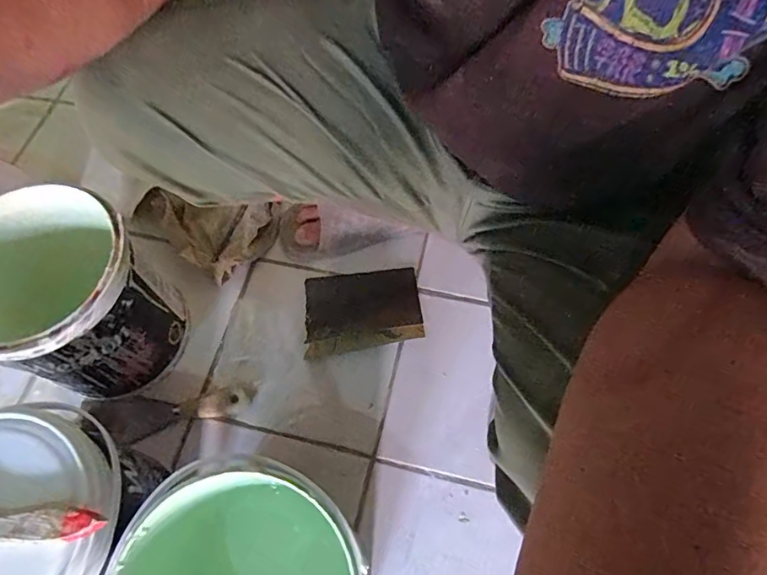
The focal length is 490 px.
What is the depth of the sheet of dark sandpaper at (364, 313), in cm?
60.1
